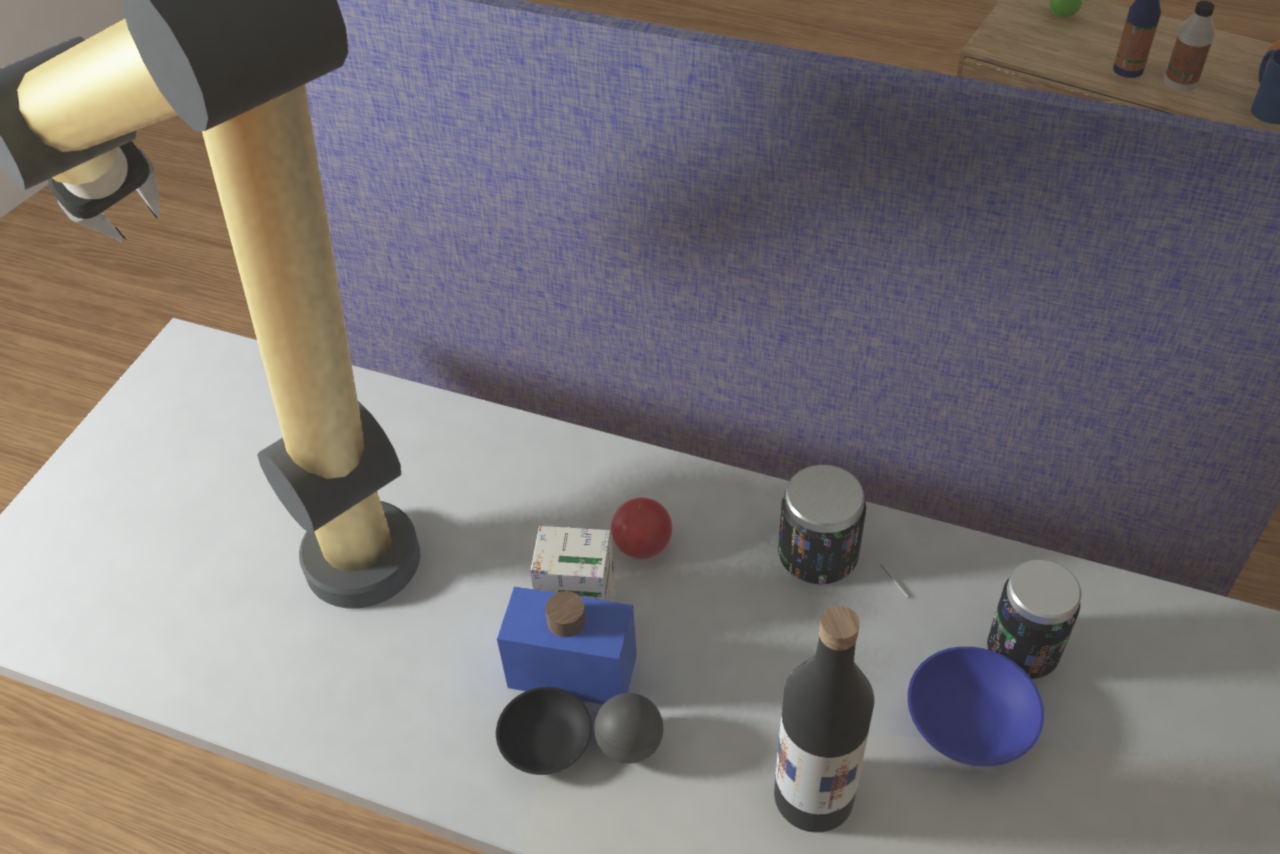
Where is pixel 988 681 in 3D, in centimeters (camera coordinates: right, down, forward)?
(34.8, 25.4, 127.3)

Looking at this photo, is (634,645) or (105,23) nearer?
(634,645)

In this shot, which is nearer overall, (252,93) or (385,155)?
(252,93)

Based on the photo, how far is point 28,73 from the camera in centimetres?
105.6

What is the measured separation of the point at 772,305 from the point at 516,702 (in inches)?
25.02

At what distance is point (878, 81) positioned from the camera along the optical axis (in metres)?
1.341

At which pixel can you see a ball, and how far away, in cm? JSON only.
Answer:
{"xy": [628, 728], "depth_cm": 119.5}

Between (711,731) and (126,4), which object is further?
(711,731)

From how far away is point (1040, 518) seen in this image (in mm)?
1740

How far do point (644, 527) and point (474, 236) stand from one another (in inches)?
22.81

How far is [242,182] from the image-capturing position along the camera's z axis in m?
0.896

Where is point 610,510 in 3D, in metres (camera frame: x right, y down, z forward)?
(-0.033, 0.095, 1.446)

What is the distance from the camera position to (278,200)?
0.915 metres

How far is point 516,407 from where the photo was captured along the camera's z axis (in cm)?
199.0

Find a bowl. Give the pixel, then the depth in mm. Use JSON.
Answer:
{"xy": [975, 706], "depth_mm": 1263}

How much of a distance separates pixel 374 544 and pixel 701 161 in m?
0.584

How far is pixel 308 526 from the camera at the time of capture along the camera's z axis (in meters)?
1.262

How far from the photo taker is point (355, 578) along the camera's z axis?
4.441ft

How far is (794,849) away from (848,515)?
0.330 meters
